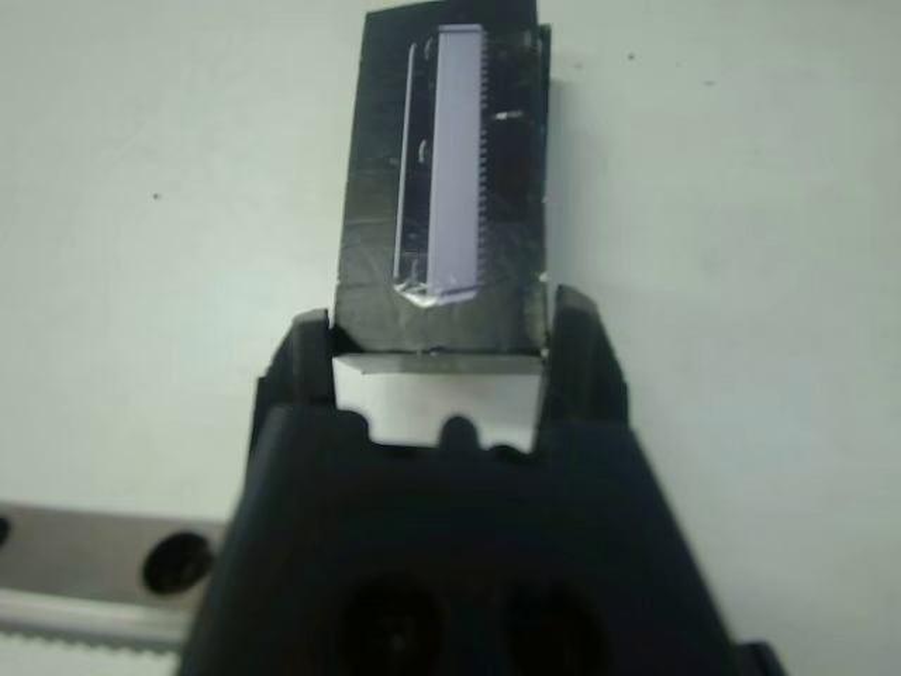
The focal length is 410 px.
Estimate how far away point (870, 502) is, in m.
0.107
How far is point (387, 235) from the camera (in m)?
0.110
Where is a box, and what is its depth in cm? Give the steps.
Pixel: (442, 280)
Edge pixels: (348, 185), (543, 187)
Size in pixels = sqrt((543 - 348)^2 + (187 - 185)^2) = 195 px
Actual size ≈ 5.3 cm
Distance = focal length * actual size / size in pixels = 410 * 5.3 / 195 = 11.1 cm
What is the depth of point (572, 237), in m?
0.146
